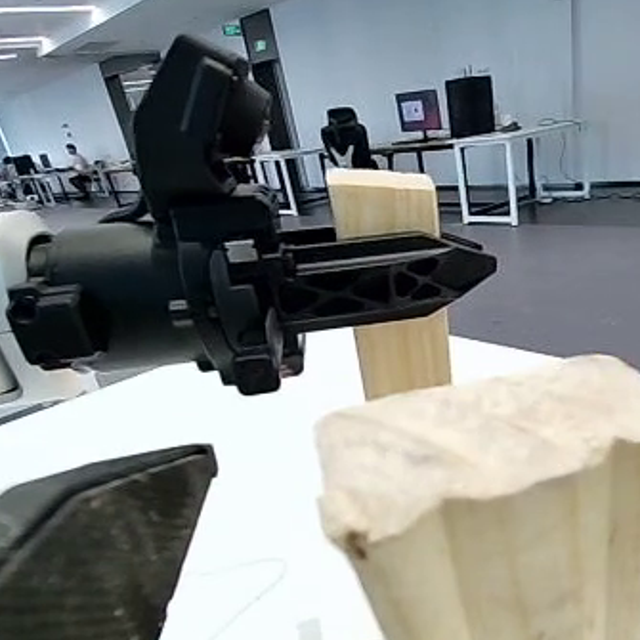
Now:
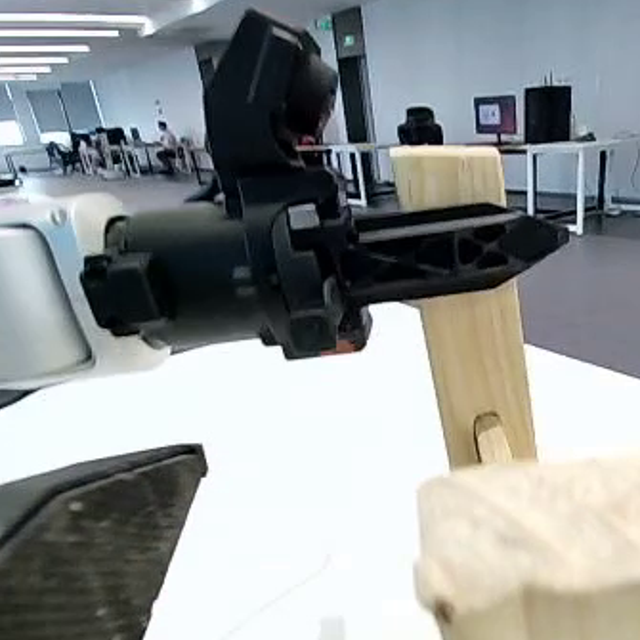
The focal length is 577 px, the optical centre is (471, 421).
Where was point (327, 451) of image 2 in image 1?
[276, 471]
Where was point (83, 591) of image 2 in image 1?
on the gripper
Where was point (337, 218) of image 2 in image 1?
moved
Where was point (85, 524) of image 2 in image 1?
on the gripper
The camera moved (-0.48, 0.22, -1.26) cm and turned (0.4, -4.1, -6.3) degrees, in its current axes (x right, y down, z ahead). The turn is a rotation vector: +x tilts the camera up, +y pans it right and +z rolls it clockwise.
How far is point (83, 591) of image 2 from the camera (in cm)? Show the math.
Same point in image 1: it moves with the camera, so can't triangulate
Estimated depth ≈ 7.1 cm
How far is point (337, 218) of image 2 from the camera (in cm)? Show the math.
Same point in image 1: it moved, so can't triangulate
Estimated depth ≈ 18.1 cm
